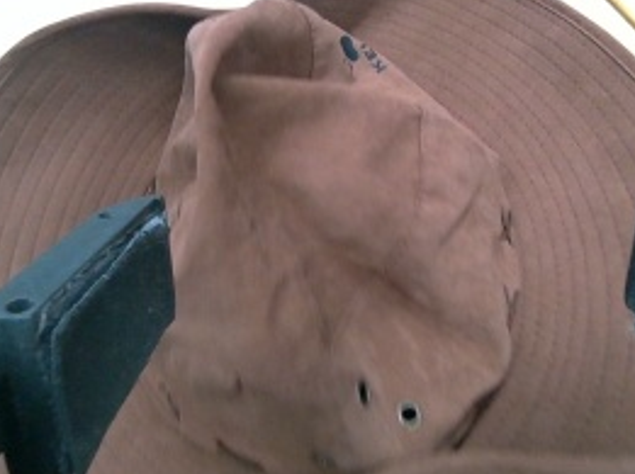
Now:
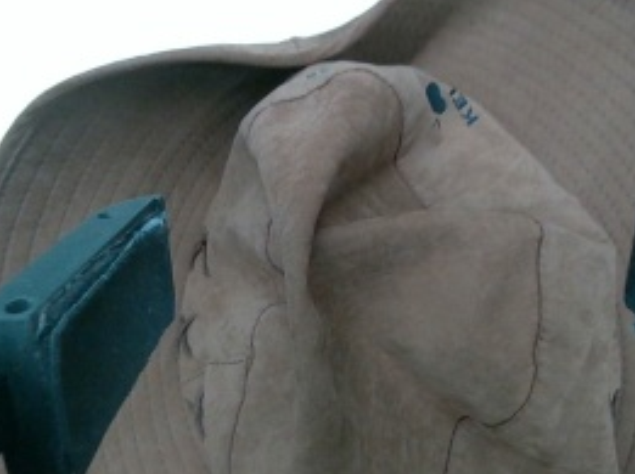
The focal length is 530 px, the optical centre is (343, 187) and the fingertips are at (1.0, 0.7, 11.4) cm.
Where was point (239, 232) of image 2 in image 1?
[180, 142]
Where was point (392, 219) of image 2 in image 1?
[289, 80]
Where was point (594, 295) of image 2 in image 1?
[471, 167]
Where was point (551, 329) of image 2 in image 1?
[429, 181]
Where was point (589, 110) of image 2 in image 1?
[486, 76]
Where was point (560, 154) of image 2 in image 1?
[465, 111]
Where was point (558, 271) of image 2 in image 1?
[436, 143]
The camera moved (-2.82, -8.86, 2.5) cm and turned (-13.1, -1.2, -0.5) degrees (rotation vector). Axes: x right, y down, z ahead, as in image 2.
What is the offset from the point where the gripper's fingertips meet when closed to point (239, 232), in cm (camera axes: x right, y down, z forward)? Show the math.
In image 1: (180, 142)
Lens distortion: small
With the camera's turn undone = (180, 142) rotated by (13.1, 1.2, 0.5) degrees = (186, 15)
Parallax in y = 15 - 232 = -217 px
Pixels from centre = 15 - 187 = -172 px
Depth = (focal length × move down - pixels from centre × move ahead) / parallax = (530 × (-8.86) - (-172) × 2.5) / (-217) = (-4695.8 - (-430)) / (-217) = -4265.8 / (-217) = 19.7 cm
Right of the camera = (x - centre x) × depth / focal length = (239 - 343) × 19.7 / 530 = -3.9 cm
Down from the camera = (y - centre y) × depth / focal length = (232 - 187) × 19.7 / 530 = 1.7 cm
From the fingertips = (right, down, depth) - fingertips = (-3.9, 1.7, 19.7) - (1.0, 0.7, 11.4) = (-4.9, 1.0, 8.3) cm
Would closing now pinch that exact spot? no
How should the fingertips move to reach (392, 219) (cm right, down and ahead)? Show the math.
In image 1: (289, 80)
Lens distortion: small
With the camera's turn undone = (289, 80) rotated by (13.1, 1.2, 0.5) degrees = (298, -55)
Parallax in y = -55 - 219 = -274 px
Pixels from centre = -55 - 187 = -242 px
Depth = (focal length × move down - pixels from centre × move ahead) / parallax = (530 × (-8.86) - (-242) × 2.5) / (-274) = (-4695.8 - (-605)) / (-274) = -4090.8 / (-274) = 14.9 cm
Right of the camera = (x - centre x) × depth / focal length = (392 - 343) × 14.9 / 530 = 1.4 cm
Down from the camera = (y - centre y) × depth / focal length = (219 - 187) × 14.9 / 530 = 0.9 cm
From the fingertips = (right, down, depth) - fingertips = (1.4, 0.9, 14.9) - (1.0, 0.7, 11.4) = (0.4, 0.2, 3.5) cm
Would closing now pinch that exact spot? no
